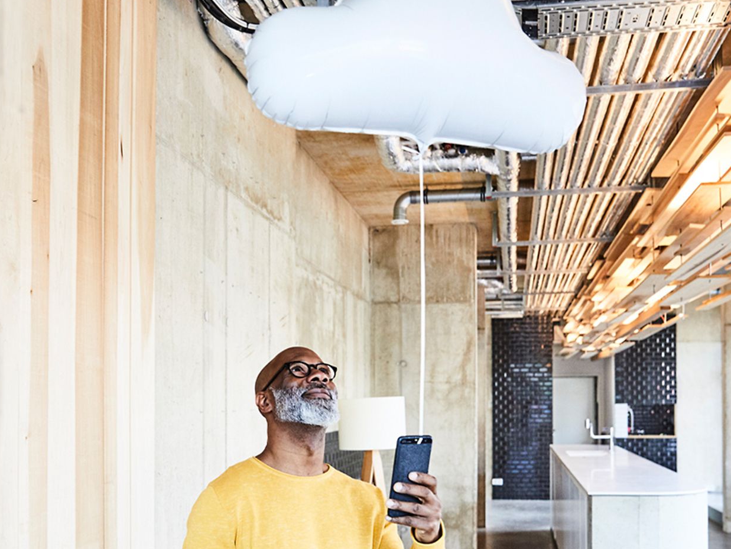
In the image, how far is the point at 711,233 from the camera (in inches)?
203

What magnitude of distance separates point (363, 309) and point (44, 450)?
7234mm

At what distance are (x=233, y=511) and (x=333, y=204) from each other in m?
5.88

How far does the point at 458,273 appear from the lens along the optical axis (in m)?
9.72

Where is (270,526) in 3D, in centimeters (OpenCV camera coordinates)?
(-23, 61, 212)

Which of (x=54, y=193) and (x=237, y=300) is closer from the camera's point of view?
(x=54, y=193)

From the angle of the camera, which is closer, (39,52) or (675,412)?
(39,52)

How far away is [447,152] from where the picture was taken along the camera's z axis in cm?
651

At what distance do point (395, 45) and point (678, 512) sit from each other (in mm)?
6085

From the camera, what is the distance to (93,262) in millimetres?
2288

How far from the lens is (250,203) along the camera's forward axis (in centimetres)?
498

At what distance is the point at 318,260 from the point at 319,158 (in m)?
0.82

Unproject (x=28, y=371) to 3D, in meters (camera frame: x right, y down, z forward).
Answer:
(-0.77, 0.22, 2.01)

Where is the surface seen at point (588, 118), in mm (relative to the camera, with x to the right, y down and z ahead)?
(1220, -856, 4802)

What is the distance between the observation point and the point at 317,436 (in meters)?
2.32

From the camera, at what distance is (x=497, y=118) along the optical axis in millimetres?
1859

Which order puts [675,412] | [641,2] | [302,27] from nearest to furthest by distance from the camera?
1. [302,27]
2. [641,2]
3. [675,412]

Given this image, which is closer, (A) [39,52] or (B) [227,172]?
(A) [39,52]

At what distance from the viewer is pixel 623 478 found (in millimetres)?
7996

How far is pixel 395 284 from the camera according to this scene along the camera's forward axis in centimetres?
975

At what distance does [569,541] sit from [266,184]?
5.37 meters

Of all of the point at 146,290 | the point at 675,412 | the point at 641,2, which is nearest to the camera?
the point at 146,290

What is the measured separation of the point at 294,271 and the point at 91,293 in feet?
12.0
